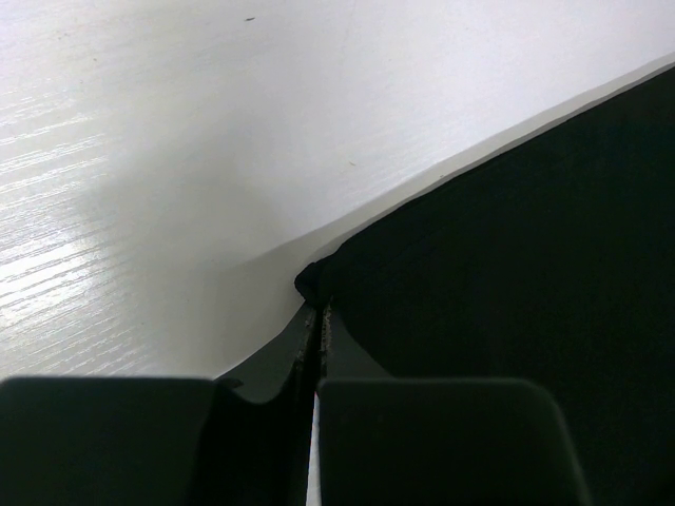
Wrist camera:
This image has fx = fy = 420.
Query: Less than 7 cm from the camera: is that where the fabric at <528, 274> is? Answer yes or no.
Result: no
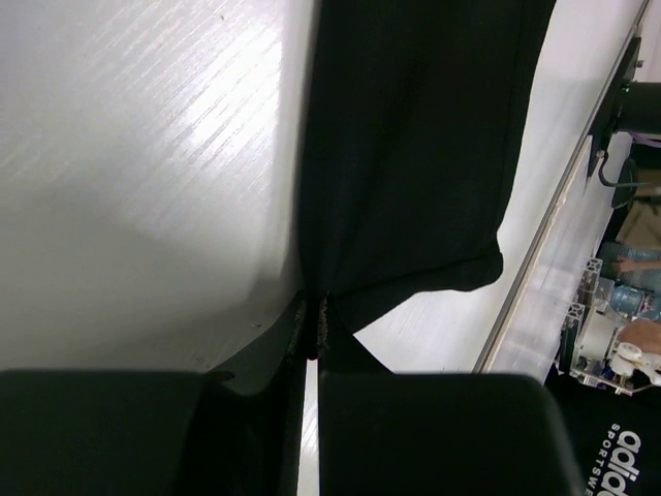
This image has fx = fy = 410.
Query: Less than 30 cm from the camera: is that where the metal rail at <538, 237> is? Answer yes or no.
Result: no
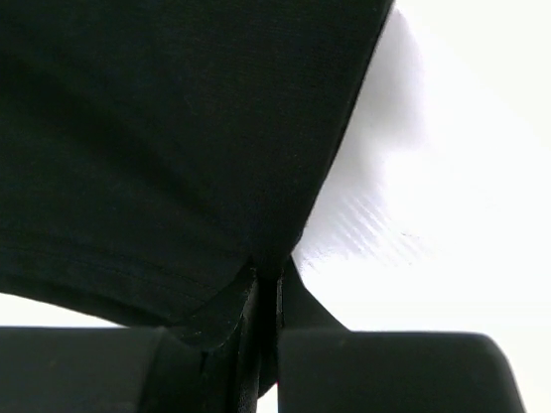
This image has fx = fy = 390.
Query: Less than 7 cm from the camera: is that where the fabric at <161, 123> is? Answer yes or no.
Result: no
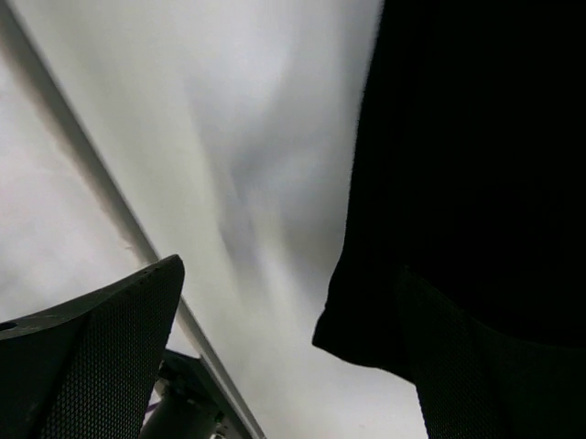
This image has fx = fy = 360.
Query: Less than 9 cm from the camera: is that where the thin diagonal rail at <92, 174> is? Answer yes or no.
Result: no
